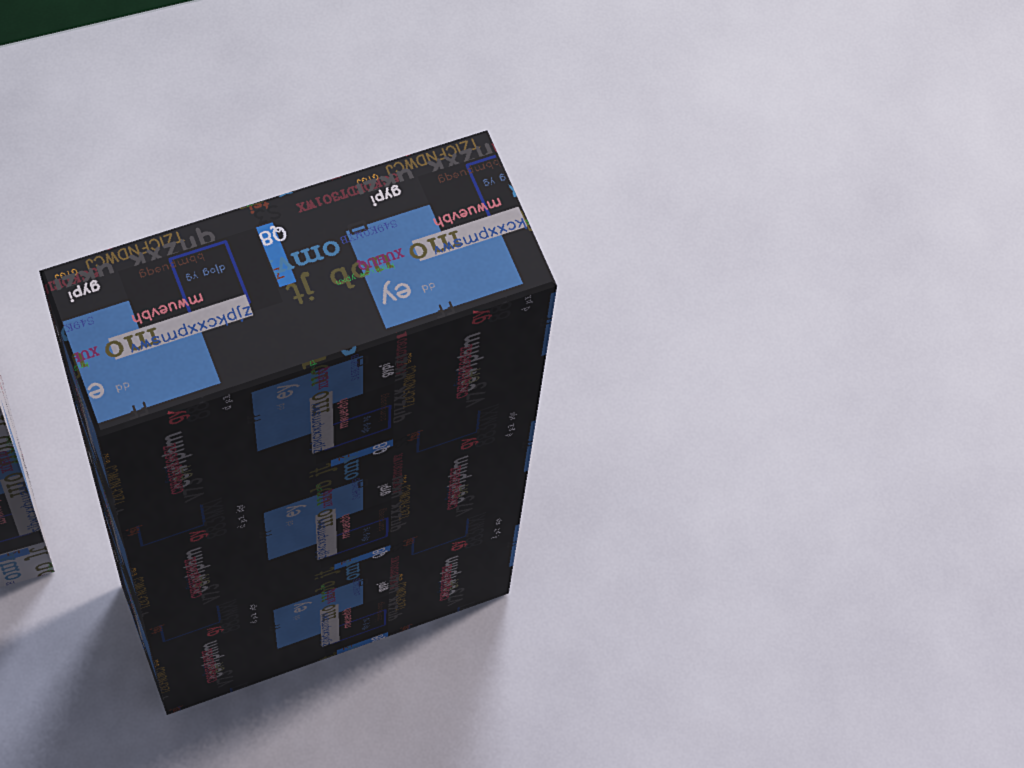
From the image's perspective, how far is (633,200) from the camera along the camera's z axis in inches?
25.20

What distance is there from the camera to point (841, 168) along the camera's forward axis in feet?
2.125

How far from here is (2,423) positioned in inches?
19.94

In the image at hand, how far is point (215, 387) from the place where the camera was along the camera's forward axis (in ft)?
1.410

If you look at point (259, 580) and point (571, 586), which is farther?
point (571, 586)

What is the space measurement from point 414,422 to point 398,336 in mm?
41

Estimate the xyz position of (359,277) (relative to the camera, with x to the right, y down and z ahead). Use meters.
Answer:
(-0.028, -0.019, 0.440)

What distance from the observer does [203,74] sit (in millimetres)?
649

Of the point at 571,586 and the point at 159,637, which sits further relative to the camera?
the point at 571,586

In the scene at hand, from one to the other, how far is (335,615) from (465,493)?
0.186 ft

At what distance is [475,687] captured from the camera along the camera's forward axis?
1.908 ft

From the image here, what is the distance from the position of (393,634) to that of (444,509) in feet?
0.236

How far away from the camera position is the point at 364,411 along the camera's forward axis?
0.460m

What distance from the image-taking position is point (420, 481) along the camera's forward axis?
0.503m

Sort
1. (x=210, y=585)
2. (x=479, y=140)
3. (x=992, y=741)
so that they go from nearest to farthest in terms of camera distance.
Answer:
1. (x=479, y=140)
2. (x=210, y=585)
3. (x=992, y=741)

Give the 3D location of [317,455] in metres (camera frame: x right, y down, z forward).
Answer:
(-0.038, 0.014, 0.470)

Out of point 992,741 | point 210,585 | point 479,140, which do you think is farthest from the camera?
point 992,741

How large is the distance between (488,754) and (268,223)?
18.0 cm

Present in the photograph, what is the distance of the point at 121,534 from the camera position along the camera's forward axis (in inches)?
18.52

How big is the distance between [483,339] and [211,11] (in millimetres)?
238

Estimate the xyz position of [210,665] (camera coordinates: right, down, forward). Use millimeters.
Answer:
(-69, 64, 554)

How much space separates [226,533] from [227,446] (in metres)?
0.042

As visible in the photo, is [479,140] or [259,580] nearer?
[479,140]
